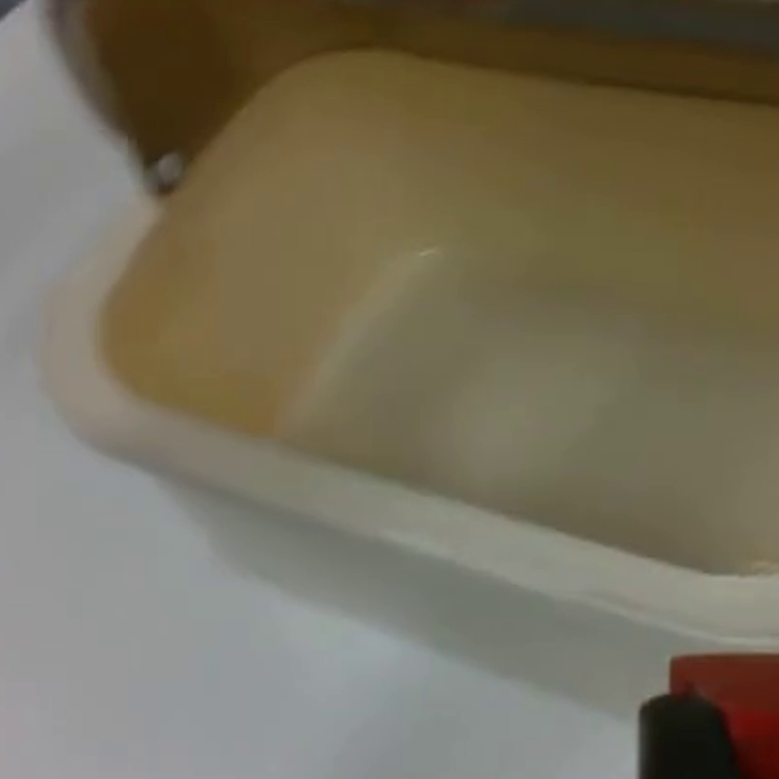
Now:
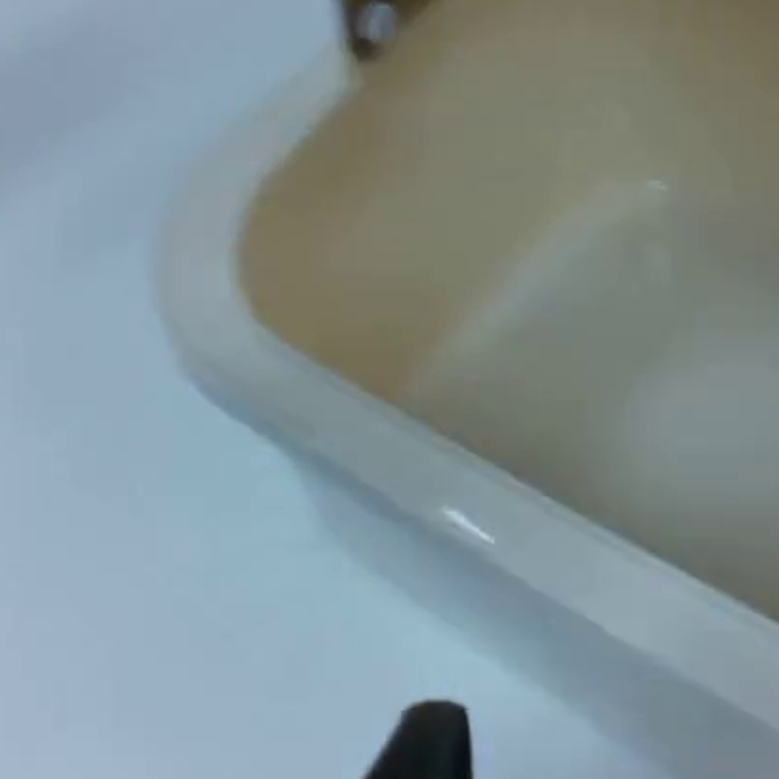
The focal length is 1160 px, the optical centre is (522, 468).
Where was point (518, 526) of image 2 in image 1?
[347, 501]
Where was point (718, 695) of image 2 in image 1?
[489, 581]
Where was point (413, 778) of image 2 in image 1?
on the gripper
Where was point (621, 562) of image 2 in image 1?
[418, 510]
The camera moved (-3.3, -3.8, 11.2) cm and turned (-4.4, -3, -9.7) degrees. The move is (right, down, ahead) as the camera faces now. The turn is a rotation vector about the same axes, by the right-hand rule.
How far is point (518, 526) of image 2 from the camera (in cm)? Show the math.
In image 1: (347, 501)
Lens distortion: small
Corrected for the turn = (347, 501) rotated by (4.4, 3, 9.7) degrees = (413, 388)
Disparity in y = 388 - 526 = -138 px
Pixels from centre = 388 - 468 = -80 px
Depth = (focal length × move down - pixels from centre × move ahead) / disparity = (1160 × (-3.8) - (-80) × 11.2) / (-138) = (-4408 - (-896)) / (-138) = -3512 / (-138) = 25.4 cm
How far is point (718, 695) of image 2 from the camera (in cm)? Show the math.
In image 1: (489, 581)
Lens distortion: small
Corrected for the turn = (489, 581) rotated by (4.4, 3, 9.7) degrees = (539, 490)
Disparity in y = 490 - 695 = -205 px
Pixels from centre = 490 - 468 = 22 px
Depth = (focal length × move down - pixels from centre × move ahead) / disparity = (1160 × (-3.8) - 22 × 11.2) / (-205) = (-4408 - 246.4) / (-205) = -4654.4 / (-205) = 22.7 cm
